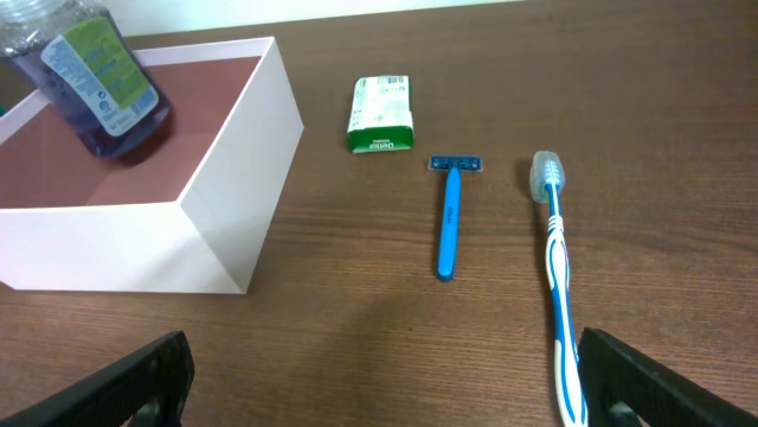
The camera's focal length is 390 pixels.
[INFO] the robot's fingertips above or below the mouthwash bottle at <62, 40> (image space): Below
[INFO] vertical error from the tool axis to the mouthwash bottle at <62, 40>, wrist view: Up by 6.9 centimetres
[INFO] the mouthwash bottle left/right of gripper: Left
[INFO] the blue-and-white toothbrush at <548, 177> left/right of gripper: Right
